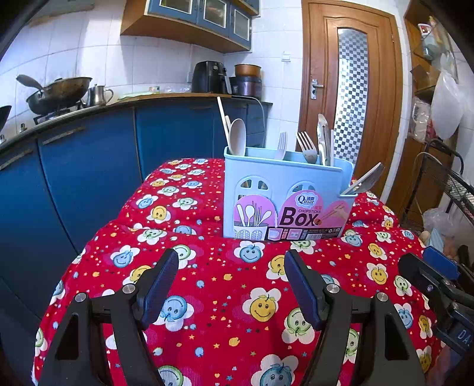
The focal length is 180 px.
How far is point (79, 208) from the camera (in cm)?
47.1
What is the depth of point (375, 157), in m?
1.13
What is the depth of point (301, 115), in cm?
134.5
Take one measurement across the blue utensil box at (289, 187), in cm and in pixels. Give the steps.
Physical size: about 12.5 cm
Opposite edges: (288, 240), (290, 151)
Apparent size = sqrt((290 - 288)^2 + (240 - 151)^2) = 89 px
